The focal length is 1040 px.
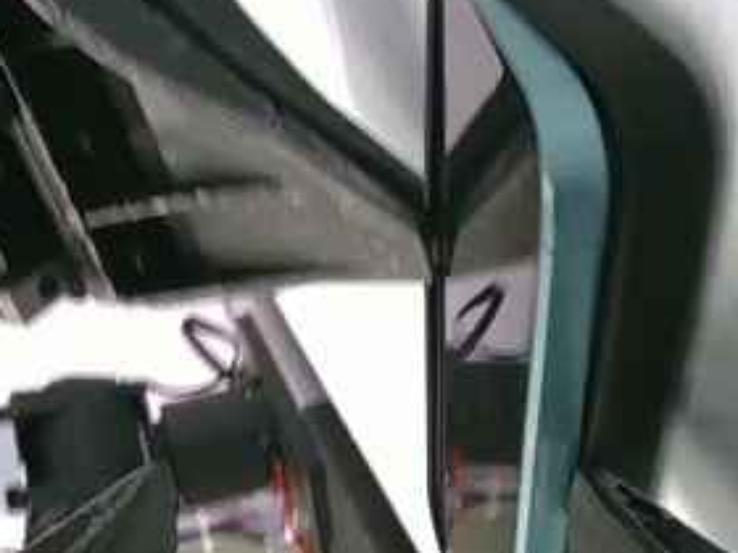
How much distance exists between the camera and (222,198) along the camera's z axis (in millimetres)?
227

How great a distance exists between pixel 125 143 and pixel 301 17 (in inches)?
5.13

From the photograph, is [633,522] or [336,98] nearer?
[633,522]

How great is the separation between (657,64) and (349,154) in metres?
0.090

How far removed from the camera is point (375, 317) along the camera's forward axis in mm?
328

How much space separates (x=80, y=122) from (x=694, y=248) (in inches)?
5.50

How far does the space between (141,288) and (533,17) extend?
0.414 feet

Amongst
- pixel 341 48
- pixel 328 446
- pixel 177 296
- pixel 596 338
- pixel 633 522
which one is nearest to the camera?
pixel 633 522

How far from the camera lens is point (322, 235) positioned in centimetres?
21.9

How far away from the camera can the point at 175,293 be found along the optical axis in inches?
9.59

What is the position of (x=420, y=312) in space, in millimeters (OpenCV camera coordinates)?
(14, 10, 275)

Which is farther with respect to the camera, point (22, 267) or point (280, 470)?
point (280, 470)

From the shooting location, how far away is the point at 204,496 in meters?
0.545

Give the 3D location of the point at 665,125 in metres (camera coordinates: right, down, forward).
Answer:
(0.036, -0.018, 0.127)

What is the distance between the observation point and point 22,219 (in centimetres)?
23.1

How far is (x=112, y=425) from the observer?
53.7 centimetres

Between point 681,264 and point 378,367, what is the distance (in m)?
0.210

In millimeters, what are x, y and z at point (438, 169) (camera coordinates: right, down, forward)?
(13, -20, 195)

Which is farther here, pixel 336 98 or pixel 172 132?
pixel 336 98

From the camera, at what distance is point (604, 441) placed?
146 millimetres

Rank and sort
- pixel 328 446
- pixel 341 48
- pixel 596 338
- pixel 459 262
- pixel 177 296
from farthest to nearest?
pixel 328 446
pixel 341 48
pixel 177 296
pixel 459 262
pixel 596 338

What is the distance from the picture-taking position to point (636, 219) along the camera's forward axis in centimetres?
12.9

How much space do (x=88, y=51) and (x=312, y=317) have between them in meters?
0.244
